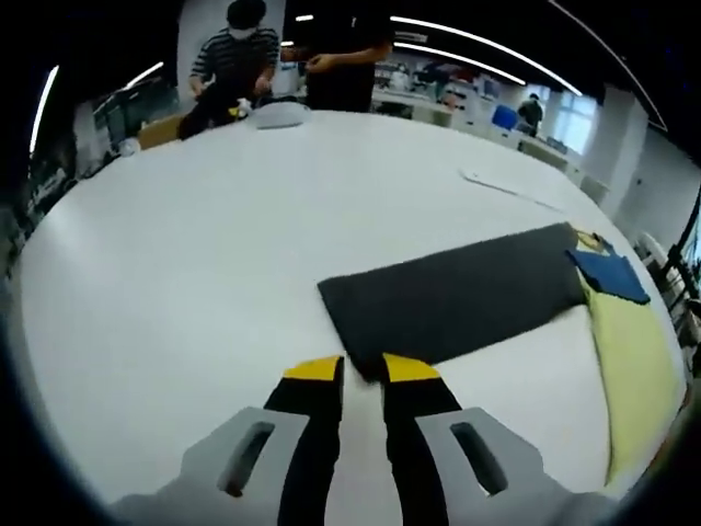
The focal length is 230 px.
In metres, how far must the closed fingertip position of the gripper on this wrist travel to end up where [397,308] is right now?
0.054

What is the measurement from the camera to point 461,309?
0.565 feet

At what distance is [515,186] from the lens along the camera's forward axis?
41.8cm

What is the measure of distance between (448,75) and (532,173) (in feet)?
16.264

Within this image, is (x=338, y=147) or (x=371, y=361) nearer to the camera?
(x=371, y=361)

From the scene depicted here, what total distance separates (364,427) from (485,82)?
5.711 metres

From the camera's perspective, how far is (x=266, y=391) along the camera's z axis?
11.6 cm

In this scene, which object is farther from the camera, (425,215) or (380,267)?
(425,215)

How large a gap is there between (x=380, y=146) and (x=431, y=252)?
0.357m

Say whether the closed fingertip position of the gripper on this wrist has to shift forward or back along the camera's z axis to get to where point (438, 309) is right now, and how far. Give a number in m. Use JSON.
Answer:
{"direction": "forward", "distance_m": 0.046}

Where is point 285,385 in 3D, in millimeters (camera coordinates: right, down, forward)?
(-29, 50, 78)

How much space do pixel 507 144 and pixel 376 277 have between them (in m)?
2.491

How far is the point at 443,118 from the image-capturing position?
2.068 meters

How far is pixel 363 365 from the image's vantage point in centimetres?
13.6

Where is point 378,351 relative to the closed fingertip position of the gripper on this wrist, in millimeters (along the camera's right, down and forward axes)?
(15, 10, 18)

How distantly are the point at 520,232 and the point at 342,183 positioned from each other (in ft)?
0.877

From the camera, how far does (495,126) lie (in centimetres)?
176.8

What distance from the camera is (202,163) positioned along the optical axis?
37.4 cm

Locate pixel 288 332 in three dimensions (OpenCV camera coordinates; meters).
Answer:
(-0.049, 0.051, 0.148)

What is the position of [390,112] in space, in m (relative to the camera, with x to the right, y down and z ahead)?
(0.582, -2.791, 3.801)

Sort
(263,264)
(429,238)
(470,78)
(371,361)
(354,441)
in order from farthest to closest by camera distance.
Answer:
(470,78), (429,238), (263,264), (371,361), (354,441)

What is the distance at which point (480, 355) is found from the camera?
0.150 meters

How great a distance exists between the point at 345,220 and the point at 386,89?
533.4 cm

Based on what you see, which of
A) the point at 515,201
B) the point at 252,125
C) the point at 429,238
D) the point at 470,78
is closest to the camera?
the point at 429,238

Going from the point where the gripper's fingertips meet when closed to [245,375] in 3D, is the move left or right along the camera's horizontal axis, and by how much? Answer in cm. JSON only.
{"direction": "left", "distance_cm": 7.0}

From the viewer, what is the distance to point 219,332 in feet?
0.456

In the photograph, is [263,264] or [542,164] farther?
[542,164]
